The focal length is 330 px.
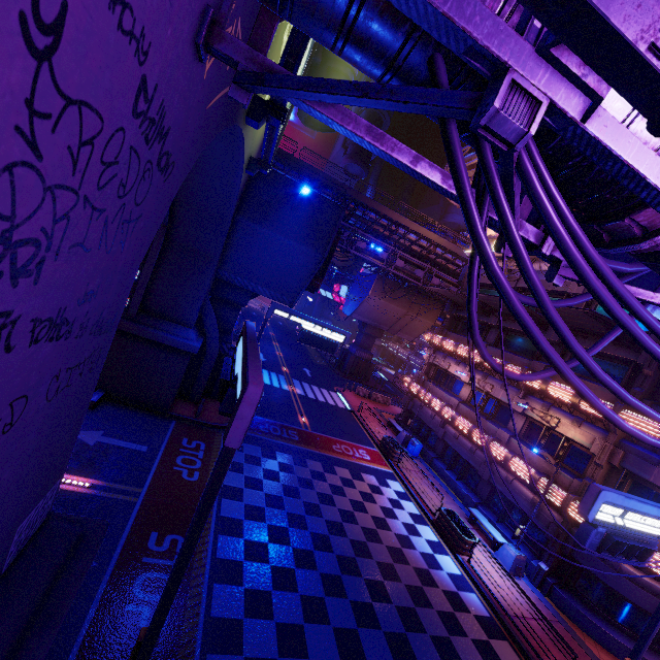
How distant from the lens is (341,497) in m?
16.6

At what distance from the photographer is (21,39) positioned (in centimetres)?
142

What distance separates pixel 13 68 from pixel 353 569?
1512 centimetres

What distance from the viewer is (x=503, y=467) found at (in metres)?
19.5

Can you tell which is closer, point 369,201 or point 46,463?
point 46,463

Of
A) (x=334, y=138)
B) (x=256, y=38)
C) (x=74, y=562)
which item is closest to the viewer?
(x=256, y=38)

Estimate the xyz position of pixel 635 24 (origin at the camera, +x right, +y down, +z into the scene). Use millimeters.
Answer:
(1406, -1406, 1518)

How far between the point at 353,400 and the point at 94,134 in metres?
32.9

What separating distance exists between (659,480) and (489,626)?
9.12 metres

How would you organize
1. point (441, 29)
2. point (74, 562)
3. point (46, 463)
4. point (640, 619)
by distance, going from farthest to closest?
point (640, 619)
point (74, 562)
point (46, 463)
point (441, 29)

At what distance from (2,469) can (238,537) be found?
35.6 feet

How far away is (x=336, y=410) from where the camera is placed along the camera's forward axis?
29.1 m

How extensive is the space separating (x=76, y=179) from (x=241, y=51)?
2369 millimetres

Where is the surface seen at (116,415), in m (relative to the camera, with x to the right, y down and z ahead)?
(-10.06, 4.00, 15.52)

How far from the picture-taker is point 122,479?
39.5 feet

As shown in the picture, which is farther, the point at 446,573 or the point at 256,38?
the point at 446,573

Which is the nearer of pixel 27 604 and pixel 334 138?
pixel 27 604

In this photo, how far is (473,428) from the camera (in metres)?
21.5

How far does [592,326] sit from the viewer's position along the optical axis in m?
16.5

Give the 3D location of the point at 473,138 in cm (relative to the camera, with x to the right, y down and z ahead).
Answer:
(132, -176, 303)

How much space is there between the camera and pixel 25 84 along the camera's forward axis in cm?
152

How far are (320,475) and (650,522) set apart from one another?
13080 millimetres

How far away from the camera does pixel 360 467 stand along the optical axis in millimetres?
20609
